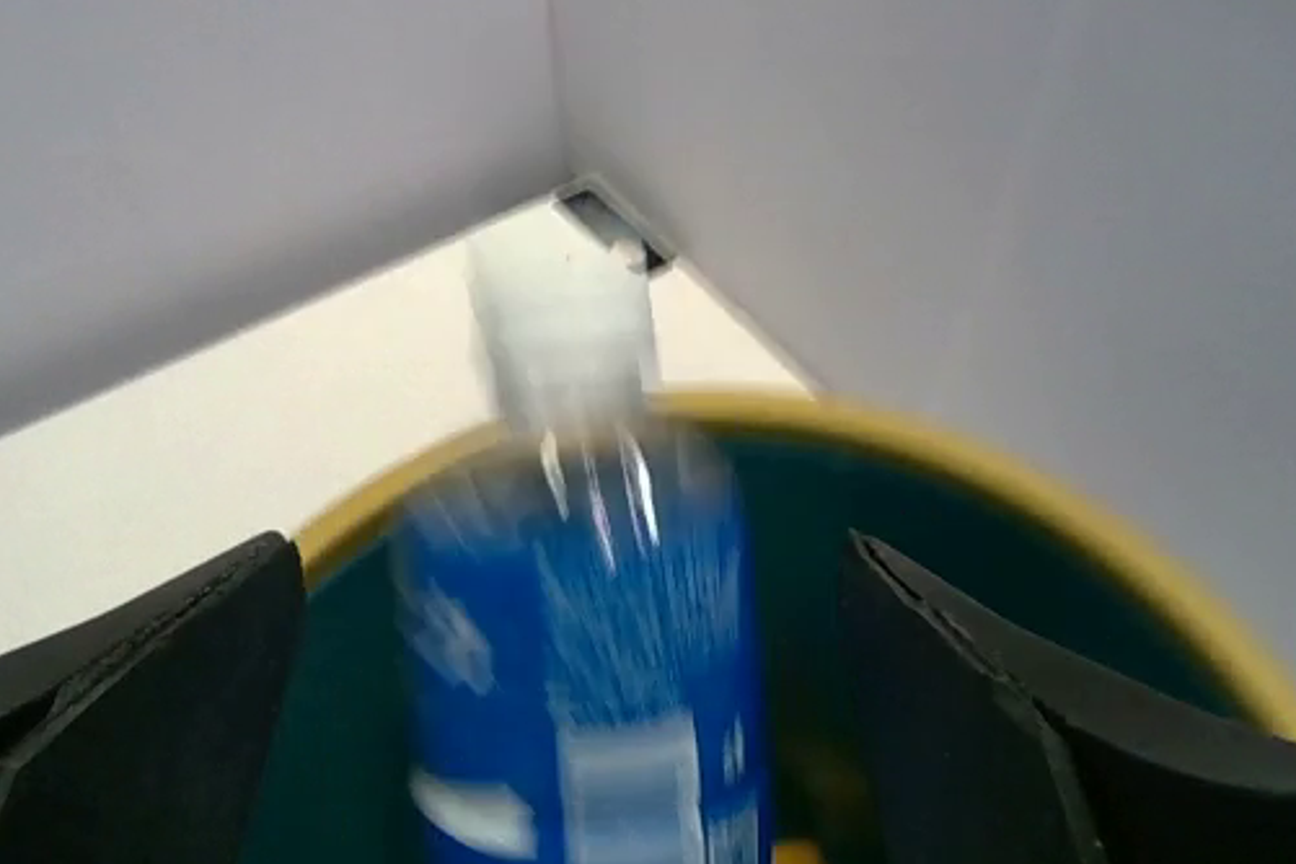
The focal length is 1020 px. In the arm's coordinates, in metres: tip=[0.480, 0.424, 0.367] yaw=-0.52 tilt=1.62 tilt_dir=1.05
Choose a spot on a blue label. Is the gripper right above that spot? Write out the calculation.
Blue label: at (585, 653)
Going straight down, the gripper lands at: (576, 641)
Error right in the picture ≈ 0.001 m
Error up in the picture ≈ 0.000 m
Picture right, in the arm's axes = (cos(yaw), sin(yaw)) = (cos(-0.52), sin(-0.52)) = (0.868, -0.497)
Picture up, in the arm's axes = (-sin(yaw), cos(yaw)) = (0.497, 0.868)
Move = error right · picture right + error up · picture up = 0.001 · (0.868, -0.497) + 0.000 · (0.497, 0.868) = (0.001, 0.000) m
New position = tip + move = (0.480, 0.424) + (0.001, 0.000) = (0.481, 0.424) m
Distance to move = √(0.001² + 0.000²) = 0.001 m
Lined up (within 0.02 m)? 0.001 < 0.02, so yes
